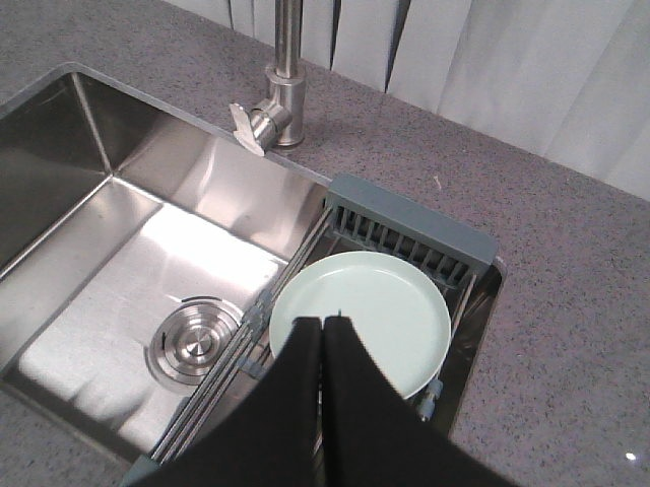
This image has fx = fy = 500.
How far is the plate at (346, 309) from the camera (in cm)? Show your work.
Real span ~ 17.6 cm
Edges: (283, 289), (449, 343)
Span in pixels = sqrt((449 - 283)**2 + (343 - 289)**2) = 175 px
Distance from the camera = focal length * real span / span in pixels = 500 * 17.6 / 175 = 50.3 cm
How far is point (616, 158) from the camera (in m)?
0.580
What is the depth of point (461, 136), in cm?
63.2
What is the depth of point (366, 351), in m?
0.099
